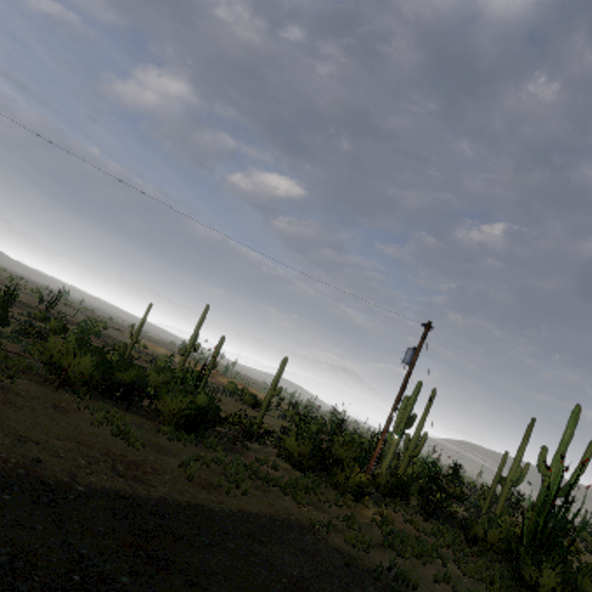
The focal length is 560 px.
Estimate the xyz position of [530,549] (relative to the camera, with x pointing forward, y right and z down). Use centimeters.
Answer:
(2002, 912, 988)

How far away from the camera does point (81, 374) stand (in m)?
18.6

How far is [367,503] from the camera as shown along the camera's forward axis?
22387 millimetres

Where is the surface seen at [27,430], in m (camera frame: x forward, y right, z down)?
(12.75, -5.84, 3.05)

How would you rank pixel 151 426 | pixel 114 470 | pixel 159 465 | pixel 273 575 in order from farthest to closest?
pixel 151 426 → pixel 159 465 → pixel 114 470 → pixel 273 575

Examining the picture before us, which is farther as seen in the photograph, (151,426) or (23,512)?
(151,426)

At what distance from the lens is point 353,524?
16850 millimetres

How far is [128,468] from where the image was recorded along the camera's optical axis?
13.3m

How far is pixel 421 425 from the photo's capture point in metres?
34.9

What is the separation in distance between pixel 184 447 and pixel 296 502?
409cm

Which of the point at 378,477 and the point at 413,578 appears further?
the point at 378,477

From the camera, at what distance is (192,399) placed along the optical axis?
20.1 metres

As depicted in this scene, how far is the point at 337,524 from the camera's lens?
16.8 m

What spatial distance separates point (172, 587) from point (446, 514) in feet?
73.4

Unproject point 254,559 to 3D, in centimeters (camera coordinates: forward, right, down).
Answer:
(995, -73, 488)

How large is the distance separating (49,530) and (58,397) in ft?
34.5

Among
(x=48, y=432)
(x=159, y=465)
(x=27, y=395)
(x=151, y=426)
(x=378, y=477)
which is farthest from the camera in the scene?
(x=378, y=477)

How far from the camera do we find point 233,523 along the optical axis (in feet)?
39.7

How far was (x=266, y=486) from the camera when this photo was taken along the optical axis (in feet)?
59.0

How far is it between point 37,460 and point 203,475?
19.2 feet

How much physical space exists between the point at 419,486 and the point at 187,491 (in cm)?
1713

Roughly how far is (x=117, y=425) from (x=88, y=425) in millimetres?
1373

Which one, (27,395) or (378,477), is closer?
(27,395)
